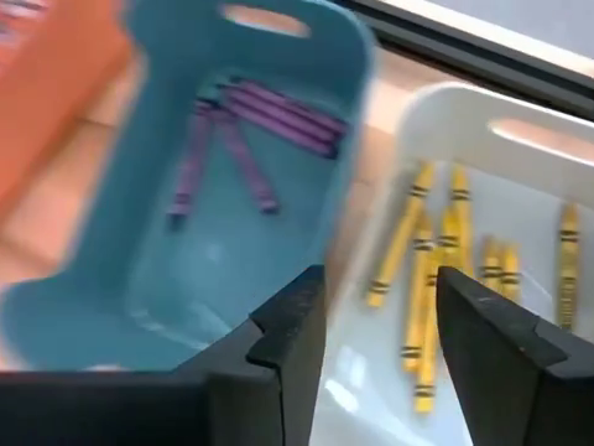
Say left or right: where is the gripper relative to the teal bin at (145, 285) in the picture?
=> Right.
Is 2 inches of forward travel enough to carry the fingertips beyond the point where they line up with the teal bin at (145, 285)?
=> No.
